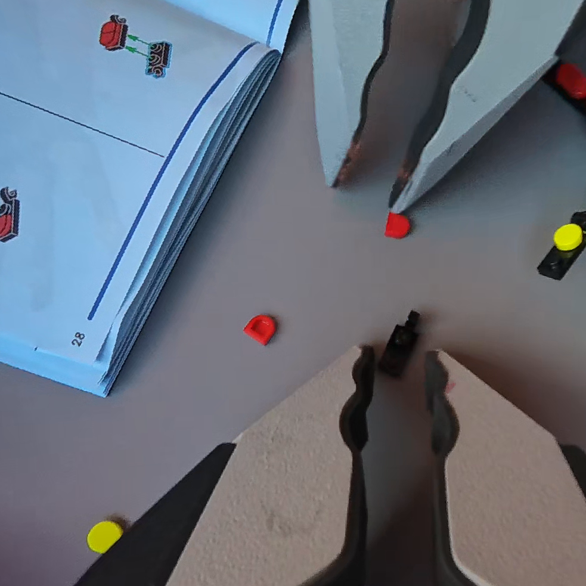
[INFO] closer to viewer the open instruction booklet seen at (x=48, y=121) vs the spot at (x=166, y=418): the spot at (x=166, y=418)
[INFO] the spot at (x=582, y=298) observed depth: 15.8 cm
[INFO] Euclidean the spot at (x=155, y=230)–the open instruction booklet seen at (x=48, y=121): 4.5 cm
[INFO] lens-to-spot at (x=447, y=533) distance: 6.6 cm
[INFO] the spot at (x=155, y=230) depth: 15.6 cm
